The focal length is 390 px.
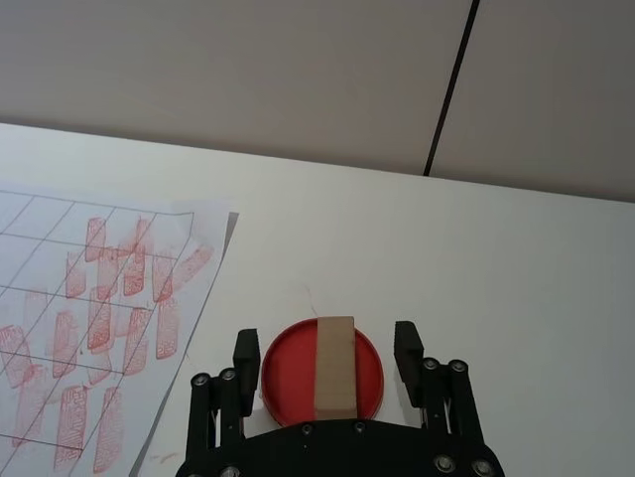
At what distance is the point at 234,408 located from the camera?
13.6cm

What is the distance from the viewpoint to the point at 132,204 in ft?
0.940

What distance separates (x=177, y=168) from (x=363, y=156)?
0.487 feet

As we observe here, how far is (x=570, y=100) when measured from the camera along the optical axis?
0.247 meters

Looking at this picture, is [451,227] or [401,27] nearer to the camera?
[401,27]

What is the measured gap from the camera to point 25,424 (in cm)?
20.5

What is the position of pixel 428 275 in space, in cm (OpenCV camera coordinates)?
(7.1, 2.4, 25.3)

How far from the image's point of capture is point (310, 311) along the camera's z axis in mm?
240

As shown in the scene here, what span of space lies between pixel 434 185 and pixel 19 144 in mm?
336

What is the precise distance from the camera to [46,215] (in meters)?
0.279

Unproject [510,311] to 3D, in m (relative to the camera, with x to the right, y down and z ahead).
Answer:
(0.119, 0.045, 0.240)

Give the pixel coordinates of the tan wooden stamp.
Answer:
(335, 366)

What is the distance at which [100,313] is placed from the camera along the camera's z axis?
24.0 cm

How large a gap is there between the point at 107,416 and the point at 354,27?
26.6 centimetres

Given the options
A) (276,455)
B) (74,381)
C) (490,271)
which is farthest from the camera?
(490,271)

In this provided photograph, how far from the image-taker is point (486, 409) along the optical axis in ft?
0.686

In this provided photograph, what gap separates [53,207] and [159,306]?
12.2 cm

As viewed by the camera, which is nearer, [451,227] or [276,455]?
[276,455]
